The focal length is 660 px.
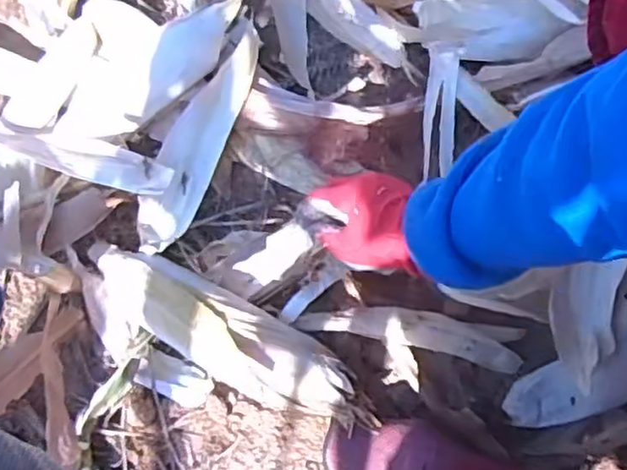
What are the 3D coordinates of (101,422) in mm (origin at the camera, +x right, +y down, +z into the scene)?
(-215, 190, 659)

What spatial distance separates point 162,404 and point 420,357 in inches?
10.29

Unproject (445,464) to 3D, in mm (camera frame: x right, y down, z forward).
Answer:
(111, 194, 563)

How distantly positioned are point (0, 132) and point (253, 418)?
40.1 cm

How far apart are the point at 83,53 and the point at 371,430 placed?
0.509m

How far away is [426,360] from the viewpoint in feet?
2.102

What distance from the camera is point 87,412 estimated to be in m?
0.637

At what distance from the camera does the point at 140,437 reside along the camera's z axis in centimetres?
66.1

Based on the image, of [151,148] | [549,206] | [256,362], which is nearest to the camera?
[549,206]

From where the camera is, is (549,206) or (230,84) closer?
(549,206)

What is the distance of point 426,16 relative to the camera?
723mm

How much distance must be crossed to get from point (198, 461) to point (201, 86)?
15.17 inches

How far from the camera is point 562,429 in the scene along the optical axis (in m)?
0.632

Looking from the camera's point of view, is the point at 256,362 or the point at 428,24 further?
the point at 428,24

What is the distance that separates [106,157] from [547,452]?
20.25 inches

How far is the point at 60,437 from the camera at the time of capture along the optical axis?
2.010 feet

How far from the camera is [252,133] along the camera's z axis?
0.692m

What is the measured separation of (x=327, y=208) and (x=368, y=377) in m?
0.192

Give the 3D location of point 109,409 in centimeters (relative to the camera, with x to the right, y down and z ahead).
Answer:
(-20.6, 17.6, 65.8)

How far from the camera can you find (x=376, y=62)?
74.6cm

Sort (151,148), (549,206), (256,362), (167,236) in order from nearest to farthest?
(549,206) < (256,362) < (167,236) < (151,148)

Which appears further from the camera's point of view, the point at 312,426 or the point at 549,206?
the point at 312,426

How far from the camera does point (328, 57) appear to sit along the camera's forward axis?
74.4cm
